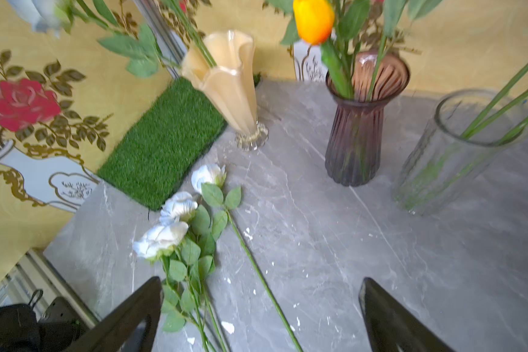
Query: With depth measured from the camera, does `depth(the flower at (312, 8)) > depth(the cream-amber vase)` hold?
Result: No.
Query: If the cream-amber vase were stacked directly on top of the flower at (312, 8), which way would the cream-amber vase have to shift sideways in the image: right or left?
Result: Right.
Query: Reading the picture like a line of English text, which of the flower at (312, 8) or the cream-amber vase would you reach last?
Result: The flower.
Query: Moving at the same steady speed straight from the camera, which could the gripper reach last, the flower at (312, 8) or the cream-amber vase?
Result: The cream-amber vase.
